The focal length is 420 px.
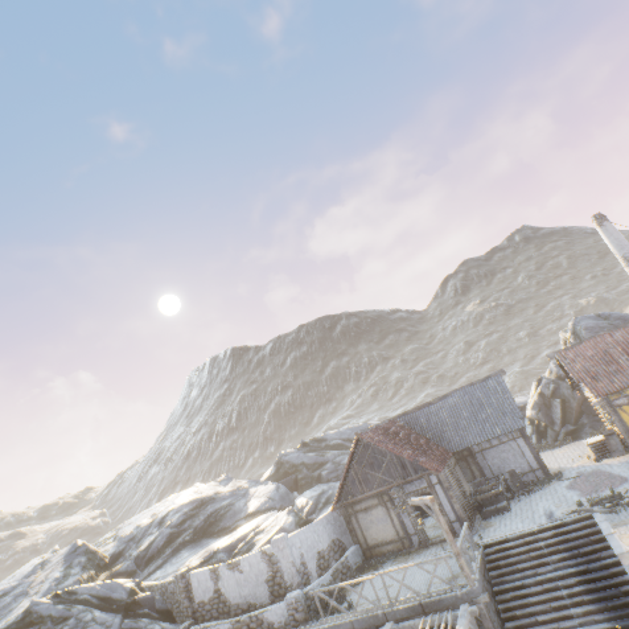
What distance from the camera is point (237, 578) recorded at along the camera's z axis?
2044 centimetres

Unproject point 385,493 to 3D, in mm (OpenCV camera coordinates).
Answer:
(3463, 9239, 23070)

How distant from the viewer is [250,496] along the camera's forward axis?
35548 mm

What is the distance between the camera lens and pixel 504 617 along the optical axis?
16.8m

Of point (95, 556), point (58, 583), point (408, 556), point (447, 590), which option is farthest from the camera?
point (95, 556)

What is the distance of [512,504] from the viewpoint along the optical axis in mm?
23432

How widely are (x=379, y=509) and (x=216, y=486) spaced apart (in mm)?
20141

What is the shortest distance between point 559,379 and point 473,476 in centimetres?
1309

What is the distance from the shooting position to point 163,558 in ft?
94.1

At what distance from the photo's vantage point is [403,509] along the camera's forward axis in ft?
69.4

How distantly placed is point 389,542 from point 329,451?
2033 cm

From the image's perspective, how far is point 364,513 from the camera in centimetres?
2336

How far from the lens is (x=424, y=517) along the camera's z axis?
27.6 meters

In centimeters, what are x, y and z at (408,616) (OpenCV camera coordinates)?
(323, 1078, 1630)

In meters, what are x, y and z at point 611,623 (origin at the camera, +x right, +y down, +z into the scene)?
(9.31, 9.81, 15.24)

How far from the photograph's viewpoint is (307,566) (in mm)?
20314

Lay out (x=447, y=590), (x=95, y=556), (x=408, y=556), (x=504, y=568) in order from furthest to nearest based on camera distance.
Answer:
1. (x=95, y=556)
2. (x=408, y=556)
3. (x=504, y=568)
4. (x=447, y=590)

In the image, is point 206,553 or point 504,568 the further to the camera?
point 206,553

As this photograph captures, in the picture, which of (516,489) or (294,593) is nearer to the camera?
(294,593)

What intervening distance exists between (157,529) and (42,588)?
8.83m

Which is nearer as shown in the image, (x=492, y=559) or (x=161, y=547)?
(x=492, y=559)

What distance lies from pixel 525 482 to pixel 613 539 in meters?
10.6

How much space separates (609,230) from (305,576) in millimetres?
25771
